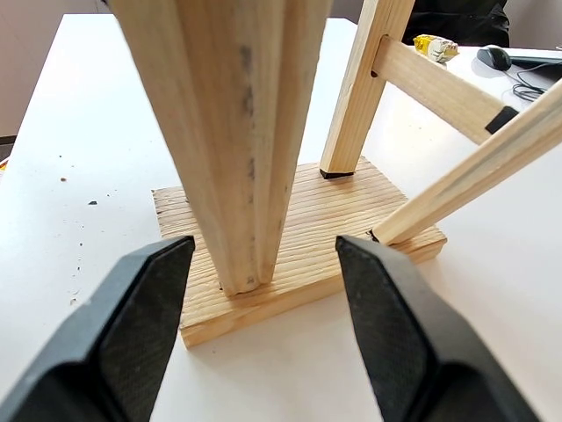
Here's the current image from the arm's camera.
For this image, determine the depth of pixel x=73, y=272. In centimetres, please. 20.4 centimetres, roughly.
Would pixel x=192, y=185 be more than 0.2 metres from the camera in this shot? No.
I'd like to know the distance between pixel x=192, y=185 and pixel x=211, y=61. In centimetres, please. Looks like 4.1 centimetres.
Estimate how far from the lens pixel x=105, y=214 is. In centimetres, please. Maybe 24.4 centimetres.
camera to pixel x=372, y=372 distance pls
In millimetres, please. Estimated at 74 millimetres.
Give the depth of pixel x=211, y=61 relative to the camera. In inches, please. Roughly 2.4 inches.
